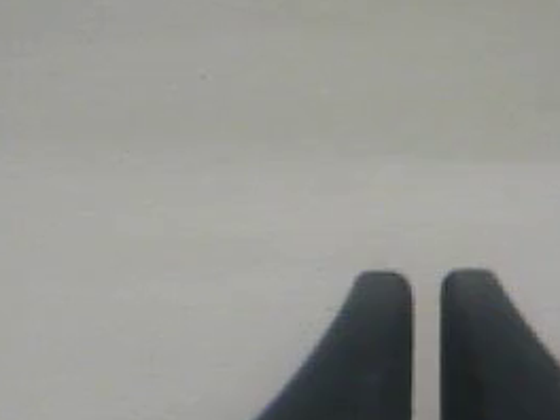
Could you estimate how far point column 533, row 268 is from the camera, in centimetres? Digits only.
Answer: 41.1
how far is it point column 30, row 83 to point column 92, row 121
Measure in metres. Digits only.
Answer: 0.060
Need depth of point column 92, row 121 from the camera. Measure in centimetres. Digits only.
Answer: 54.3
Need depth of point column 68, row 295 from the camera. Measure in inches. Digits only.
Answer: 17.1
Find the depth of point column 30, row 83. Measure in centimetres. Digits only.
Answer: 58.2
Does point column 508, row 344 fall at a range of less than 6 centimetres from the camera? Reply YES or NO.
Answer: NO.
